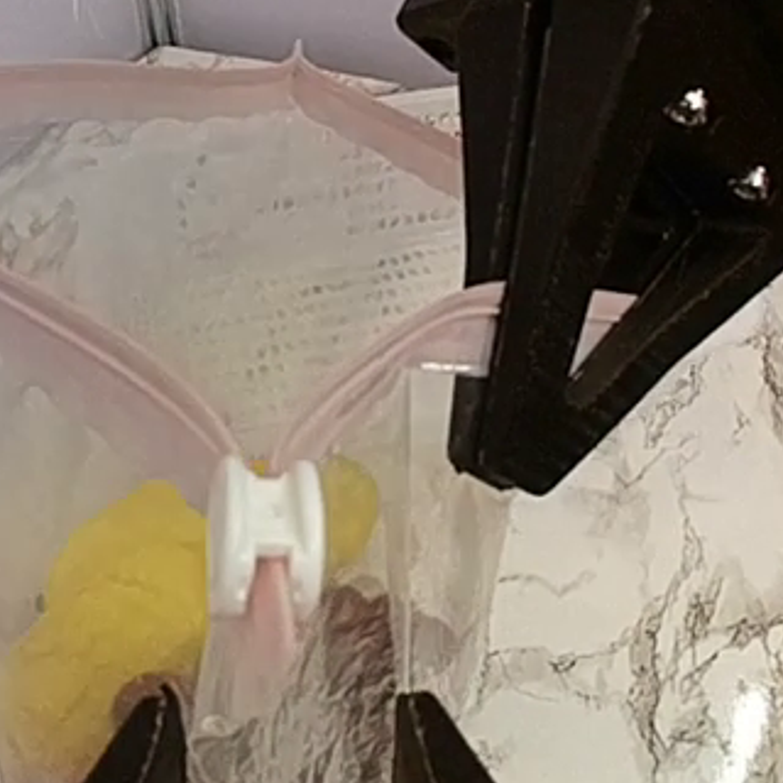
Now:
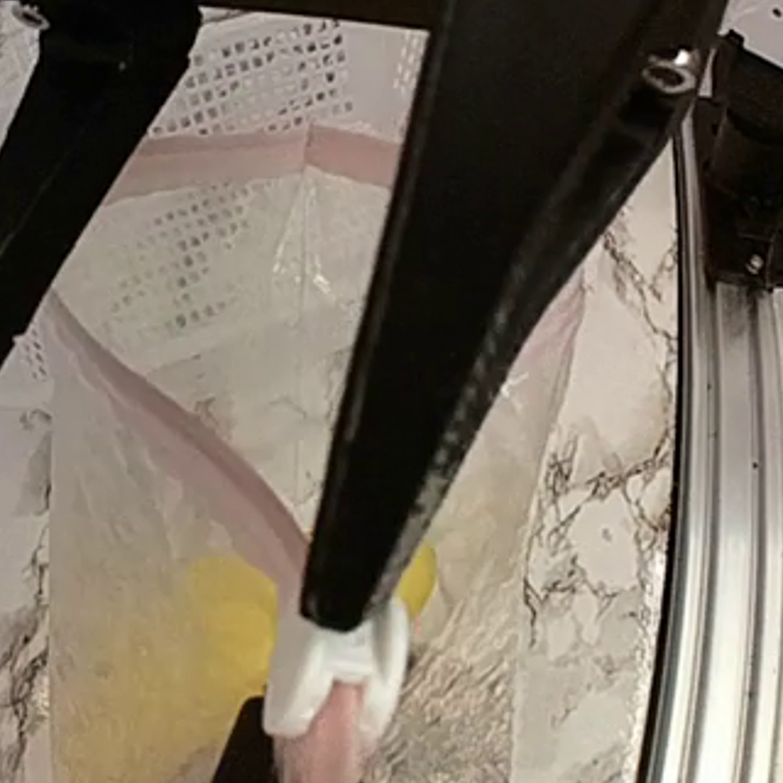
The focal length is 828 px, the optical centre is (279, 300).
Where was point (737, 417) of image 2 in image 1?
out of view
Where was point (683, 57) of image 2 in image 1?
moved
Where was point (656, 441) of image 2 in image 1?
out of view
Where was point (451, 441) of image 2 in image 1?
on the gripper
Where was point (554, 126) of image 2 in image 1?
on the gripper
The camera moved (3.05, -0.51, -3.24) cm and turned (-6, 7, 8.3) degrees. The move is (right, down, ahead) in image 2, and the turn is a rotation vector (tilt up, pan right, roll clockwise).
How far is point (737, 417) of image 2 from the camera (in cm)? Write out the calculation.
Same point in image 1: out of view, so can't triangulate
Depth by eye ≈ 44.2 cm
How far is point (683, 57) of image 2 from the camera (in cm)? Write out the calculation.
Same point in image 1: it moved, so can't triangulate
Depth by eye ≈ 7.9 cm
